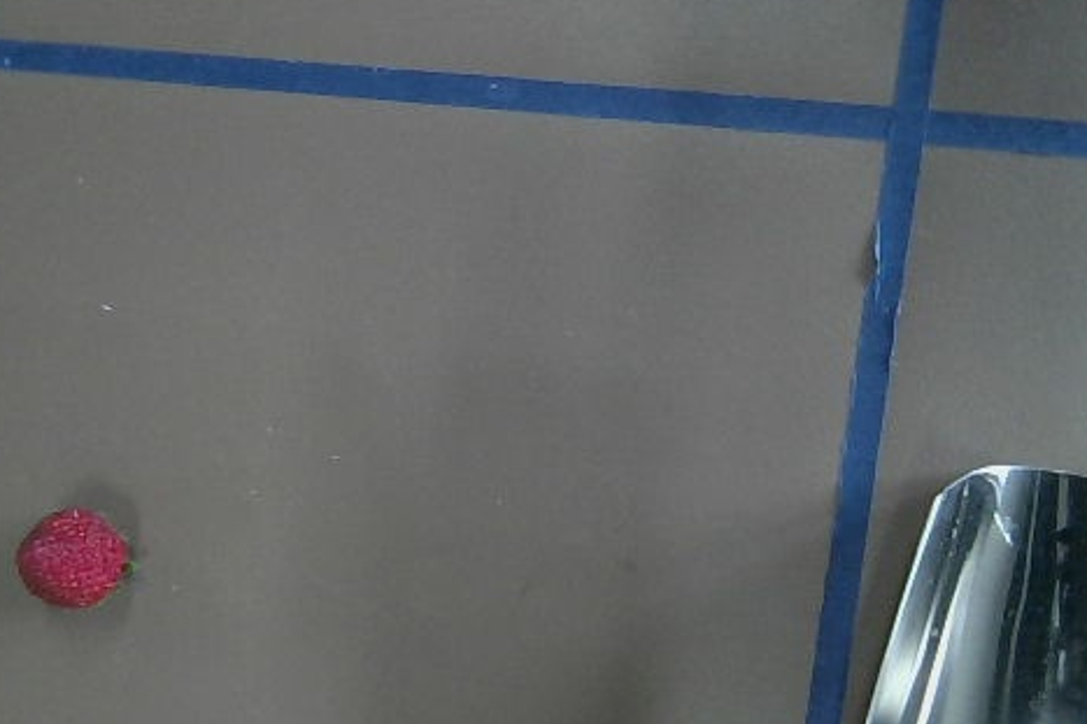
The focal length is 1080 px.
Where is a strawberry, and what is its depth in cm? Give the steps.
Location: (73, 557)
Opposite edges: (36, 524), (107, 595)
Size in the image = √((107 - 36)² + (595 - 524)²) = 100 px
Real size ≈ 3.0 cm
Distance = focal length × real size / size in the image = 1080 × 3.0 / 100 = 32.4 cm
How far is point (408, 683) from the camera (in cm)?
33.3
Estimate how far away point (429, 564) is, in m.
0.332
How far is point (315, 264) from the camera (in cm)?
33.7
